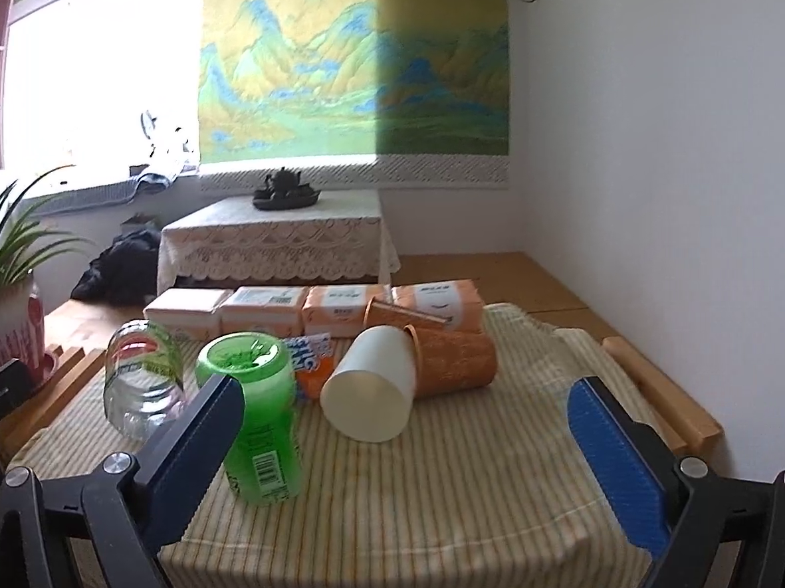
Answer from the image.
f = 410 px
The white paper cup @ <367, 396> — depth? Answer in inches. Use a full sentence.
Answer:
The camera sees the white paper cup @ <367, 396> at a depth of 12.4 inches.
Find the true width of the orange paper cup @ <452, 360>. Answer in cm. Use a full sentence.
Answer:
The breadth of the orange paper cup @ <452, 360> is about 5.8 centimetres.
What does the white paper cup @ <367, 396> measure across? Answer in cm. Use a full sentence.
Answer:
The white paper cup @ <367, 396> has a width of 6.8 centimetres.
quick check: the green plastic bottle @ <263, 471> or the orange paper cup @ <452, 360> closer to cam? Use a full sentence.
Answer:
Of the two, the green plastic bottle @ <263, 471> and the orange paper cup @ <452, 360>, the one nearest the camera is the green plastic bottle.
